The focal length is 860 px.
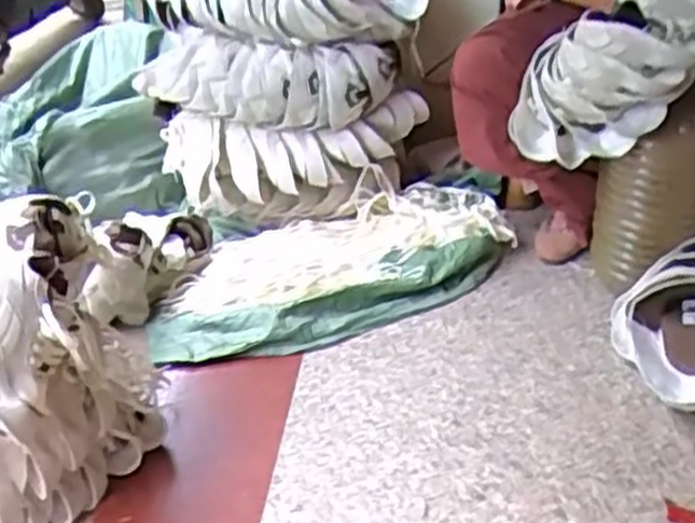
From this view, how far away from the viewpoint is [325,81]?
4.692ft

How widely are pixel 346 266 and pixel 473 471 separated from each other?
1.577 feet

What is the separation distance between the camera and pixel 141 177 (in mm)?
1776

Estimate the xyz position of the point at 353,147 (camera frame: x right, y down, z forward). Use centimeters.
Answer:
(1.1, -19.6, 148.5)

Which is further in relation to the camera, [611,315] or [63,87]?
[63,87]

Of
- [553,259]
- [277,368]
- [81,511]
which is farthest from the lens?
[553,259]

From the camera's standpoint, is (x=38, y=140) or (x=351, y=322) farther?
(x=38, y=140)

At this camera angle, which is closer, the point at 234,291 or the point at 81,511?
the point at 81,511

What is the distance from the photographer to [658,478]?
1105mm

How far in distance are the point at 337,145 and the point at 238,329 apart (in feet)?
1.190

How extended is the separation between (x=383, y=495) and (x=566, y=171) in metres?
0.630

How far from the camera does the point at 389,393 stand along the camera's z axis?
126.0 cm

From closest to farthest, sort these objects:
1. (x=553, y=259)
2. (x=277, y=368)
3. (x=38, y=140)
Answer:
(x=277, y=368)
(x=553, y=259)
(x=38, y=140)

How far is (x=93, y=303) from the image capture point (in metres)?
1.452

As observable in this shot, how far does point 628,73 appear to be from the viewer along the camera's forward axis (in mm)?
1194

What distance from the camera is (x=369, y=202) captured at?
1.569 m

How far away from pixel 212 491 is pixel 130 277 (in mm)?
503

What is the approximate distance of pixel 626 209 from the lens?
4.499 feet

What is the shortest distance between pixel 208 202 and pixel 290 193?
16.0 cm

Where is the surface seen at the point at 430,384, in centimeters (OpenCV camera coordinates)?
(12.2, 18.1, 126.8)

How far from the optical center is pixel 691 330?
124.6cm

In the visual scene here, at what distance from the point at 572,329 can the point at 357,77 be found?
0.549 m

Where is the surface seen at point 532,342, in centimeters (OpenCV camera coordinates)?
(28.6, 12.5, 133.8)
